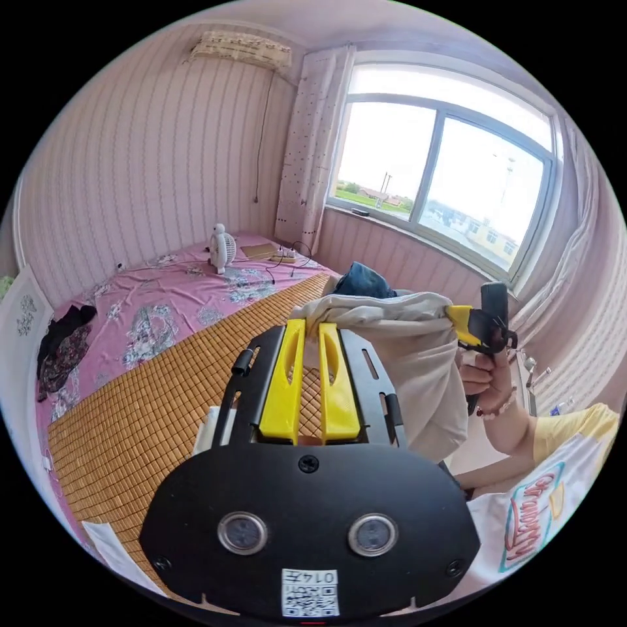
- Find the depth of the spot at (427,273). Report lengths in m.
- approx. 1.39 m
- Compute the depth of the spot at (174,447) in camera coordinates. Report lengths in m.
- approx. 0.40 m
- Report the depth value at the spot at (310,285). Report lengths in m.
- approx. 1.23 m
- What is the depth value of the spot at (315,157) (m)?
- approx. 1.39 m
